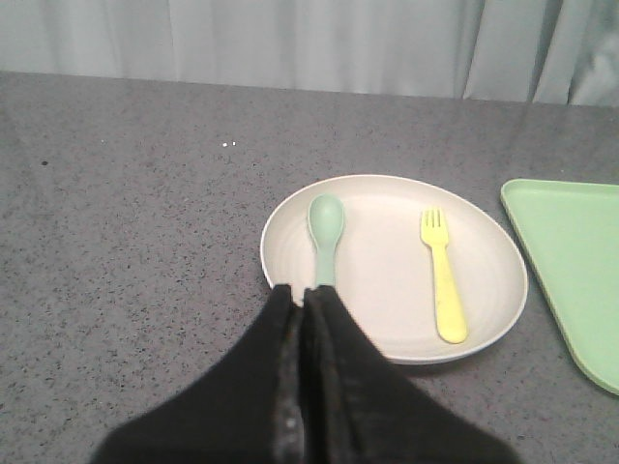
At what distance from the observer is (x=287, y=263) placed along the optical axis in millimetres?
421

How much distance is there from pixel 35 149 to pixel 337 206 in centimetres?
37.2

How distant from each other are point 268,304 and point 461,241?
37.7 cm

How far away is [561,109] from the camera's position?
2.353 ft

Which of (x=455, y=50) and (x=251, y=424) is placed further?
(x=455, y=50)

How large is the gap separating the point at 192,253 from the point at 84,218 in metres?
0.122

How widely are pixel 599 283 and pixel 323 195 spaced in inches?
10.26

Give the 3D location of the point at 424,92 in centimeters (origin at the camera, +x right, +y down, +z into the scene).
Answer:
(17.6, -18.3, 73.7)

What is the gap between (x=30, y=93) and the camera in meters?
0.685

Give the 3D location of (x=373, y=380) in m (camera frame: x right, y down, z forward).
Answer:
(0.010, 0.027, 0.076)

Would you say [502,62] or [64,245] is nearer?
[64,245]

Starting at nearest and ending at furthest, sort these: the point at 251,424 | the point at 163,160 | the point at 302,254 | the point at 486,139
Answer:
1. the point at 251,424
2. the point at 302,254
3. the point at 163,160
4. the point at 486,139

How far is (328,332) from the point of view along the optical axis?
94 mm

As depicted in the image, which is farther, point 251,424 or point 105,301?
point 105,301

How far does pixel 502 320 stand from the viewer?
1.201 ft

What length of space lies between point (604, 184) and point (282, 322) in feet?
1.812

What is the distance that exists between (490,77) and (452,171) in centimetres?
23.6

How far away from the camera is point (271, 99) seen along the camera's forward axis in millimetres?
705

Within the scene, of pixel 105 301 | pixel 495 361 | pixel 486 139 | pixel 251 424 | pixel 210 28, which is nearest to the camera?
pixel 251 424

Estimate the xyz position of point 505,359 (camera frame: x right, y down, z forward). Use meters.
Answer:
(0.148, 0.113, 0.363)

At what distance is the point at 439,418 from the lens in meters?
0.067

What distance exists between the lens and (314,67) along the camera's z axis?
71.6 cm

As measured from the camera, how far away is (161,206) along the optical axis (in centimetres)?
49.0
